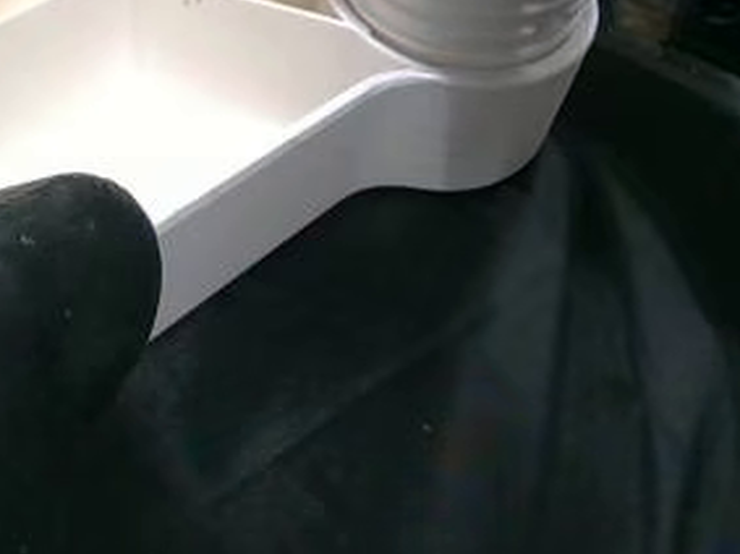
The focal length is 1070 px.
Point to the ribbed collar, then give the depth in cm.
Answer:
(464, 1), 17.6 cm

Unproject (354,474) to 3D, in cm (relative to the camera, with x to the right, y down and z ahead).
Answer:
(-0.2, 3.1, 17.0)

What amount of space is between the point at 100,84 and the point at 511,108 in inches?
2.99

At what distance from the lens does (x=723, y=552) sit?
17.9 cm

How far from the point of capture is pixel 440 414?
17.9 cm

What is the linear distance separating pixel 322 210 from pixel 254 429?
0.149 ft

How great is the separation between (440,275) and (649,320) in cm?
4.0

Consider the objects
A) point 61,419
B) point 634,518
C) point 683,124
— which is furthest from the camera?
point 683,124

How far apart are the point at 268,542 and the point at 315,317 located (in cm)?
4.2

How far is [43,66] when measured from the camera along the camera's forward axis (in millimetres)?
180

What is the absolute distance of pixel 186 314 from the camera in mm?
183

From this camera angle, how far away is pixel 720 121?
22.5 cm

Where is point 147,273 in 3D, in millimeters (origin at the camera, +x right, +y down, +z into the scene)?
(-20, 0, 96)

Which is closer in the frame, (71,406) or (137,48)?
(71,406)

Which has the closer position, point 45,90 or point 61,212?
point 61,212

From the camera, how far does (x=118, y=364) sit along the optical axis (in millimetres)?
89

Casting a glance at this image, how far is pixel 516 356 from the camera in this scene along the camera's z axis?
0.188 metres

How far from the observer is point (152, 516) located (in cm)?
16.1
